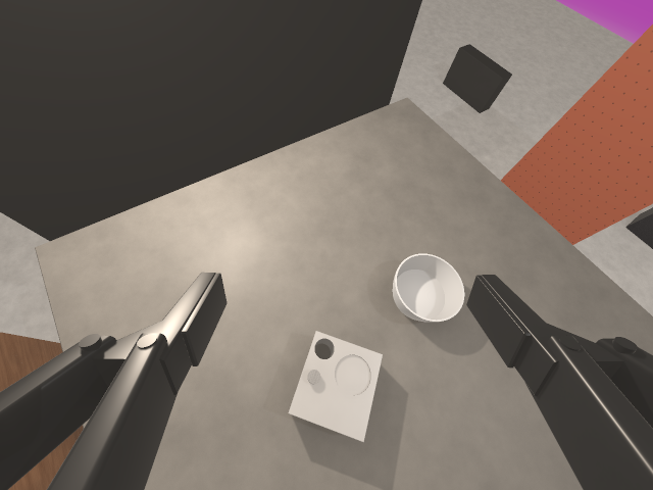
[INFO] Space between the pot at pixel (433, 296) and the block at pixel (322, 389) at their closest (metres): 0.078 m
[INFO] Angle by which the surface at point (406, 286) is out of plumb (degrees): 90°
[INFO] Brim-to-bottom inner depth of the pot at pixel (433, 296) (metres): 0.042 m
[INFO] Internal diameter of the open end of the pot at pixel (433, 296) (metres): 0.107 m
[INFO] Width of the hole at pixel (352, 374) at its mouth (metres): 0.049 m
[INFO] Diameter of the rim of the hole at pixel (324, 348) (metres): 0.028 m
